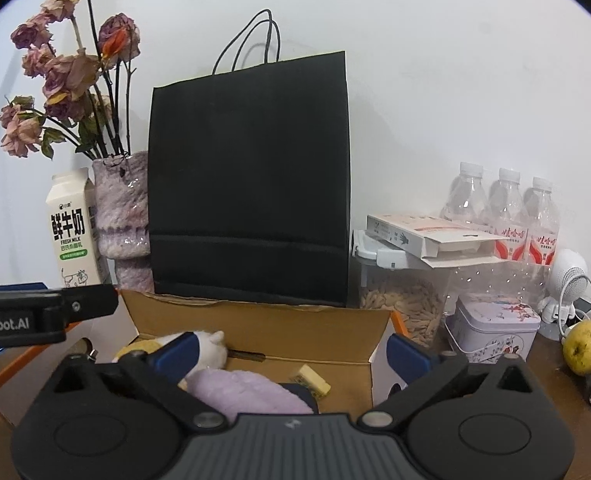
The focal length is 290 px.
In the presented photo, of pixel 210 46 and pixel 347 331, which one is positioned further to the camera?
pixel 210 46

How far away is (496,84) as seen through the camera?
297mm

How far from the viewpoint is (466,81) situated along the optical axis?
0.311m

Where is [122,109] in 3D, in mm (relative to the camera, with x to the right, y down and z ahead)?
(-276, -218, 370)

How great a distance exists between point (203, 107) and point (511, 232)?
1.343 feet

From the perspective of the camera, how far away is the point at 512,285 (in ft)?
1.022

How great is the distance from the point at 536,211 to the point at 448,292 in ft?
0.655

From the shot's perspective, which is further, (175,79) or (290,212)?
(175,79)

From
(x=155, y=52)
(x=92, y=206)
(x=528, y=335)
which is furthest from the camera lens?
(x=155, y=52)

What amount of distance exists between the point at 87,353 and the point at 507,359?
353 millimetres

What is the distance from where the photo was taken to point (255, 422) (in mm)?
52

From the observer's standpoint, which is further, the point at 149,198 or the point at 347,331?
the point at 149,198

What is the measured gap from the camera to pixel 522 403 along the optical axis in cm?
4.6

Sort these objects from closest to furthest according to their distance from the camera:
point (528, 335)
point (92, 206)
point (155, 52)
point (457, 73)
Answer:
point (528, 335), point (457, 73), point (92, 206), point (155, 52)

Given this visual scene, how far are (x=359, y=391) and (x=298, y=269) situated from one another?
0.469 feet

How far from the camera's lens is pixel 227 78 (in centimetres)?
28.7

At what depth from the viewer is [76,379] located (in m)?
0.061

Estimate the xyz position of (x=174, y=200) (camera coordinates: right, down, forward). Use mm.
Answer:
(-149, -51, 333)

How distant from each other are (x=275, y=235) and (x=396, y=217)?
0.478 ft

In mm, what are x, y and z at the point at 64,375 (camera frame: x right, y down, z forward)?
(-69, 38, 57)

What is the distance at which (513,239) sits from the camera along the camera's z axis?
0.976ft

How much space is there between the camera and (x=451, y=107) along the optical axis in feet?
1.075

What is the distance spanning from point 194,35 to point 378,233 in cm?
43.9
